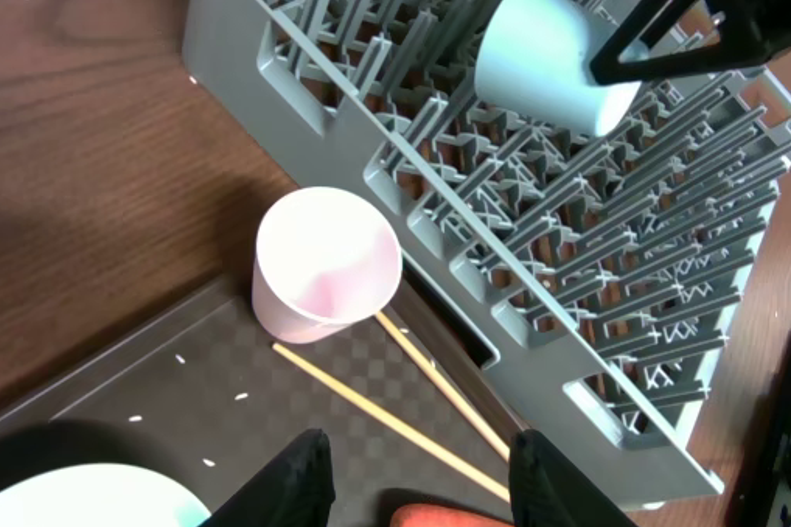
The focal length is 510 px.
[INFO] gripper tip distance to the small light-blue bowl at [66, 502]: 21 cm.
